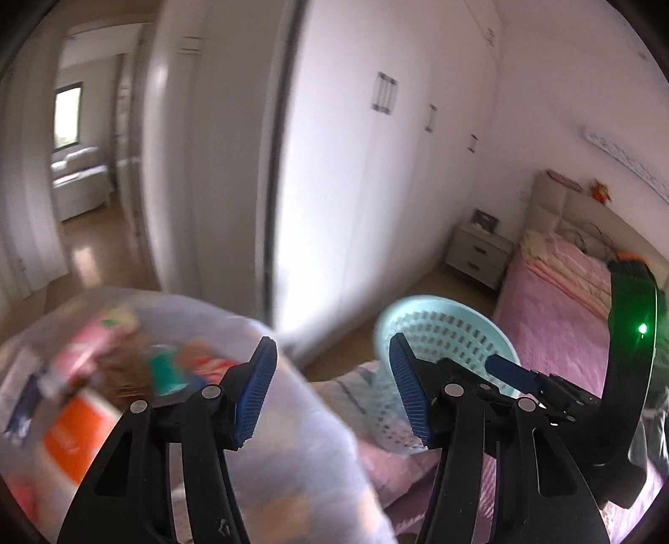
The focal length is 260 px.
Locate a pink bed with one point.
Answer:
(557, 310)

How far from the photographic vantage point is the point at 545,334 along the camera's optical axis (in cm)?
69.2

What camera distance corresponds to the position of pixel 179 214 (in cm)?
89.3

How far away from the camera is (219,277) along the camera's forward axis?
881 millimetres

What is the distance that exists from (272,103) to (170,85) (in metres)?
0.568

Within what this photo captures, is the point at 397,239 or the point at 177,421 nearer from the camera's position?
the point at 177,421

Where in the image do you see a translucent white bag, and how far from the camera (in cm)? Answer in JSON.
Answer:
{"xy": [136, 377], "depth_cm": 17.2}

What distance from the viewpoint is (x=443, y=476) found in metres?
0.041

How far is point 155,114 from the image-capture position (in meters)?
0.609

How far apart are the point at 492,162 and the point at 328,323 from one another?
74.82 inches

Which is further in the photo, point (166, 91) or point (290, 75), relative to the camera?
point (166, 91)

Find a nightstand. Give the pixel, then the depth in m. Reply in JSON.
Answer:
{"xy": [477, 251], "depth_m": 1.789}

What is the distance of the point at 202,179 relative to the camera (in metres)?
0.760

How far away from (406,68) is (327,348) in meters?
1.187

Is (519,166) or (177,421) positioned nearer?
(177,421)

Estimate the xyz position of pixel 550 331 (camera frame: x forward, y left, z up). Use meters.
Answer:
(0.716, -0.835, -0.223)

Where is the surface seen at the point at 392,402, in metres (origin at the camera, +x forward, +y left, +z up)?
(0.349, -0.088, -0.197)

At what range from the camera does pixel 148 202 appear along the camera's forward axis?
760 millimetres

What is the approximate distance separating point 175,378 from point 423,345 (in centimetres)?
45.9

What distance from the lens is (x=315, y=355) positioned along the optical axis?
110.1 centimetres
